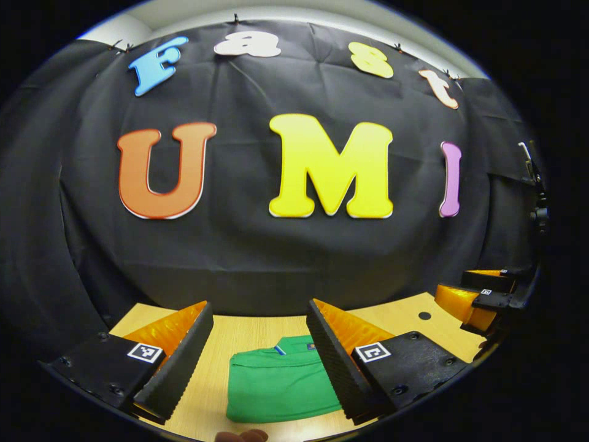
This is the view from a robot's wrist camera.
Question: What distance separates the spot at (192, 208) from the camera (meters)?
Answer: 0.431

Question: Report the depth value at the spot at (423, 203). [meters]
Answer: 0.501

Question: Camera-wise, the spot at (422, 199) or the spot at (296, 355), which is closer?
Answer: spot at (296, 355)

Question: Where along the depth axis is the spot at (111, 317), counting from the camera (meters)?
Answer: 0.400

Question: How long would a straight line from the spot at (296, 355) to the spot at (253, 208) be (meters)?
Answer: 0.417

Question: How far do you reckon the spot at (422, 199) is from the spot at (192, 208) (meters)?
Answer: 0.642

